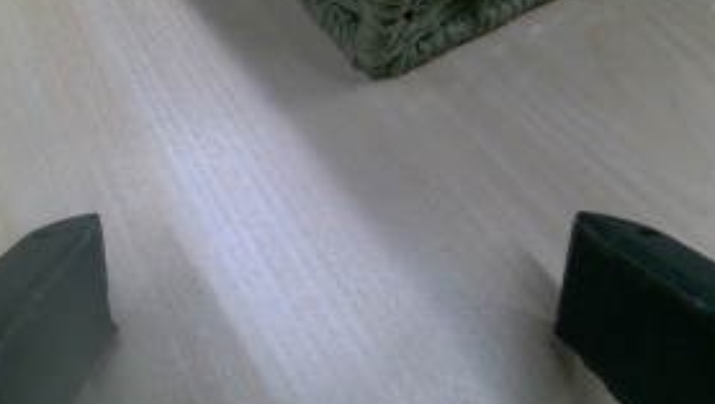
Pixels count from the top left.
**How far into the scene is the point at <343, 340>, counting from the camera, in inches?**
3.9 inches.

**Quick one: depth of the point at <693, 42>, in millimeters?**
147 millimeters, roughly.

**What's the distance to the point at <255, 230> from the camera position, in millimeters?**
Roughly 107 millimeters from the viewpoint.

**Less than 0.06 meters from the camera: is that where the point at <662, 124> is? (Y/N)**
N

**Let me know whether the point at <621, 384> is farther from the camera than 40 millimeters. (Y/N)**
Y

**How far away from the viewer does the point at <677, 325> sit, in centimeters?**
Approximately 7.2 centimeters.

